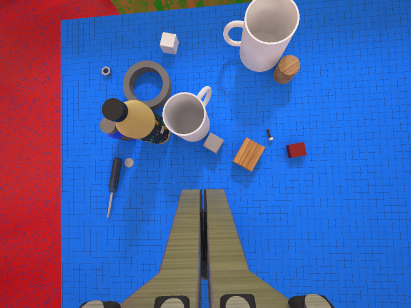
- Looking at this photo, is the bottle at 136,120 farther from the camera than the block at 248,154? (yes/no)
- No
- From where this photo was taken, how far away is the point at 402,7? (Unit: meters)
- 0.421 m
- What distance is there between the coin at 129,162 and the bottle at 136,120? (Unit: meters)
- 0.189 m
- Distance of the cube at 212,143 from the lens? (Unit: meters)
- 0.412 m
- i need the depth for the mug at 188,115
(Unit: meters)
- 0.447 m
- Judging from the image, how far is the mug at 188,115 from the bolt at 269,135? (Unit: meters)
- 0.184 m
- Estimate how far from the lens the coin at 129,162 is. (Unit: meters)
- 0.457 m
